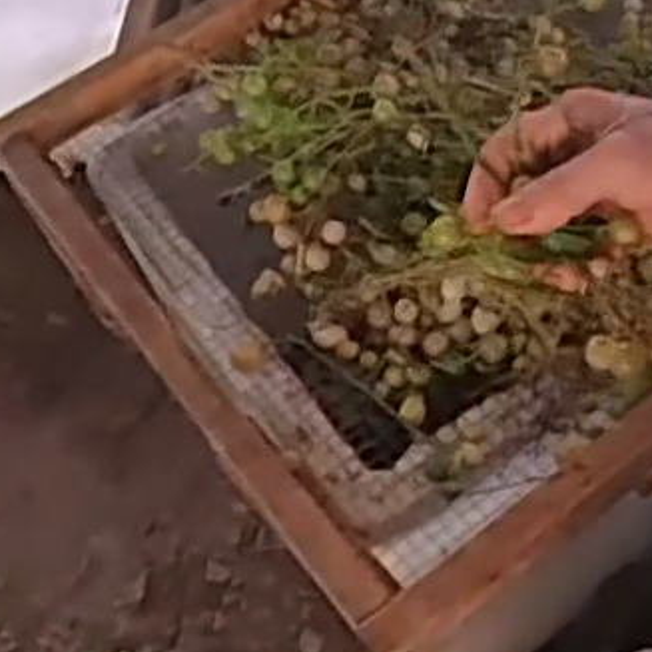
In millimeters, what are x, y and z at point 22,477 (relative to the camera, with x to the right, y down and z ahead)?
(-253, 127, 1083)

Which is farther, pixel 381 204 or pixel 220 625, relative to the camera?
pixel 220 625

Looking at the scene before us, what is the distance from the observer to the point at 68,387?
112.5 cm

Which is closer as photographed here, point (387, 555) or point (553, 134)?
point (553, 134)

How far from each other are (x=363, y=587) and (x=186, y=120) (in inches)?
15.48

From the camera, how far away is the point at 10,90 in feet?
3.932

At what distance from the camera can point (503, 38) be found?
812mm

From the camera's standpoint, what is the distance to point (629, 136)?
0.461 m

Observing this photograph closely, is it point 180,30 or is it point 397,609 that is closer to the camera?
point 397,609

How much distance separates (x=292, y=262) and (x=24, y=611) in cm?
43.1

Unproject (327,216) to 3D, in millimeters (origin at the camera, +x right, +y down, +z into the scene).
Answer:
(2, -65, 727)

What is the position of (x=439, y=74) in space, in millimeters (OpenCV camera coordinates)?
(75, -165, 798)

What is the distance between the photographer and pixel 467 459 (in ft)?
2.122

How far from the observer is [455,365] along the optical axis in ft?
2.232

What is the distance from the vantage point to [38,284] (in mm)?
1192

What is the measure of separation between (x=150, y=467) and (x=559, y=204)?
25.50 inches

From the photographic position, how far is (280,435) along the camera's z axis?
68.9 centimetres

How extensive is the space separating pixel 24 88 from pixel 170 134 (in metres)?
0.412

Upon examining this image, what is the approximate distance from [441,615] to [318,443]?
13.8 cm

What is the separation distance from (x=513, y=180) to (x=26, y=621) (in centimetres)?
64.6

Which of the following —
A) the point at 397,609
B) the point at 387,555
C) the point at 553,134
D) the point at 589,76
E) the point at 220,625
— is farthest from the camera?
the point at 220,625

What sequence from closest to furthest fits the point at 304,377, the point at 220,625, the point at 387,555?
the point at 387,555, the point at 304,377, the point at 220,625

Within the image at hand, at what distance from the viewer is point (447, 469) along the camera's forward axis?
645 millimetres
